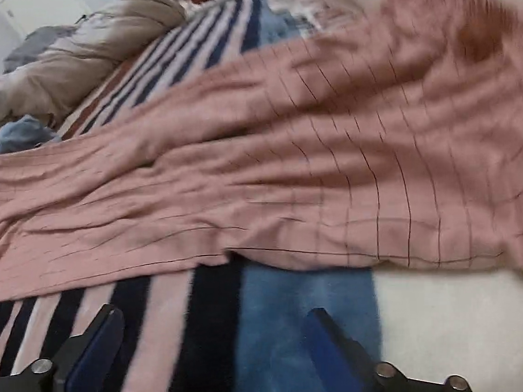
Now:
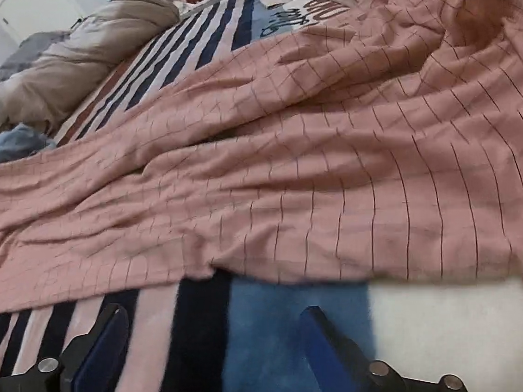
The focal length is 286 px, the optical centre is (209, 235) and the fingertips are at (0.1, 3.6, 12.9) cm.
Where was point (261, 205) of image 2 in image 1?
[272, 199]
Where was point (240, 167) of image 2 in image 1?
[253, 163]
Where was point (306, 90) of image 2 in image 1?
[316, 94]
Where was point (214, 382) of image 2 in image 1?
[225, 365]
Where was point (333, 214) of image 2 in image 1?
[340, 208]
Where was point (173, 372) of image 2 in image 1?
[186, 356]
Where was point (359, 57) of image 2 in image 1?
[366, 66]
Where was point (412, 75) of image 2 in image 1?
[415, 84]
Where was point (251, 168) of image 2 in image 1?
[263, 165]
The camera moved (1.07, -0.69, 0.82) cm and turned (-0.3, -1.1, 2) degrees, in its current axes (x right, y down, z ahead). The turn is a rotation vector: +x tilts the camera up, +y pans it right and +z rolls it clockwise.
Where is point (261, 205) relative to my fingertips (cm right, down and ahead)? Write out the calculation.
Match in image 1: (272, 199)
Lens distortion: too large to triangulate
Depth by eye: about 14.7 cm
Right of the camera = (x - centre x) * depth / focal length = (261 - 209) * 14.7 / 286 = 2.7 cm
Down from the camera = (y - centre y) * depth / focal length = (205 - 235) * 14.7 / 286 = -1.5 cm
Offset = (right, down, depth) - fingertips = (2.7, -1.5, 14.7) - (0.1, 3.6, 12.9) = (2.6, -5.1, 1.8) cm
Would the fingertips close on that exact spot? no
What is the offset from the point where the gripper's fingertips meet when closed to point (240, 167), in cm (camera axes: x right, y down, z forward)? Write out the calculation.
Match in image 1: (253, 163)
Lens distortion: small
Corrected for the turn = (253, 163) rotated by (0.3, 1.1, -2) degrees = (256, 160)
Shift in x = 256 - 240 = 16 px
Pixels from centre = 256 - 209 = 47 px
Depth = (focal length * move right - pixels from centre * move ahead) / shift = (286 * 1.07 - 47 * 0.82) / 16 = (306.02 - 38.54) / 16 = 267.48 / 16 = 16.7 cm
Right of the camera = (x - centre x) * depth / focal length = (240 - 209) * 16.7 / 286 = 1.8 cm
Down from the camera = (y - centre y) * depth / focal length = (167 - 235) * 16.7 / 286 = -4.0 cm
Offset = (right, down, depth) - fingertips = (1.8, -4.0, 16.7) - (0.1, 3.6, 12.9) = (1.7, -7.6, 3.8) cm
Would the fingertips close on that exact spot? no
